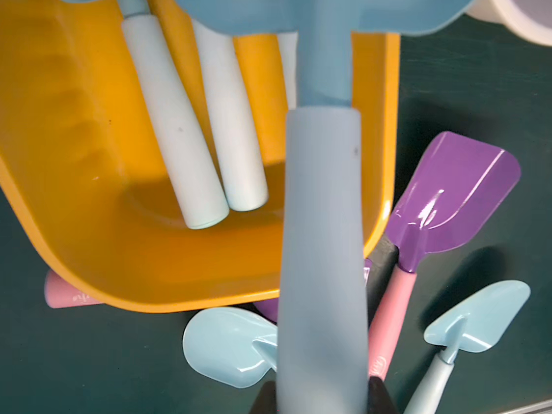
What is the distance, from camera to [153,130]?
18.9 centimetres

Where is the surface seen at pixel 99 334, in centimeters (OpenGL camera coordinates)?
(-13.4, -9.2, -28.4)

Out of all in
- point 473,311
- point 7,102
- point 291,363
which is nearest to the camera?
point 291,363

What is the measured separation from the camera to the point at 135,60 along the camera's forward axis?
0.576ft

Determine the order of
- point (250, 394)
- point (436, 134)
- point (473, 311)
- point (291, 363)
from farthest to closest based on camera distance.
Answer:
1. point (250, 394)
2. point (473, 311)
3. point (436, 134)
4. point (291, 363)

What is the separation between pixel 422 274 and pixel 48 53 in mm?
273

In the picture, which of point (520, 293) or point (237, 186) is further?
point (520, 293)

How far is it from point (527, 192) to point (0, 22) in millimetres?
317

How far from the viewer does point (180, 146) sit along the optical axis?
18.6 centimetres

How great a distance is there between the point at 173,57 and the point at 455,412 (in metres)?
0.423

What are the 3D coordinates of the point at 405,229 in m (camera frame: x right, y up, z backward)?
(0.095, -0.015, -0.229)

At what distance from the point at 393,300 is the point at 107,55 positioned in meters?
0.242

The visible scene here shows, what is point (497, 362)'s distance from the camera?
0.316m

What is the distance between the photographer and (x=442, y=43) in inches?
7.04

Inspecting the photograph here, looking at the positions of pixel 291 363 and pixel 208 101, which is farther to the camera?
pixel 208 101

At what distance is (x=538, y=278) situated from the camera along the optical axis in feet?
0.865

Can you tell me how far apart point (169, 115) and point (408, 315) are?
9.47 inches

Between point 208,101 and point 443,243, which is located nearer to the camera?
point 208,101

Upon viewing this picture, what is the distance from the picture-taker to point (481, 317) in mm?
268

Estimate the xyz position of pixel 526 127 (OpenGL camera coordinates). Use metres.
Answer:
(0.172, 0.051, -0.202)

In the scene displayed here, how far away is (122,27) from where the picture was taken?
0.172 m

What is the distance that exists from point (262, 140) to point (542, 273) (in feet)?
0.865

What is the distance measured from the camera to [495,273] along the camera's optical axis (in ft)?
0.856
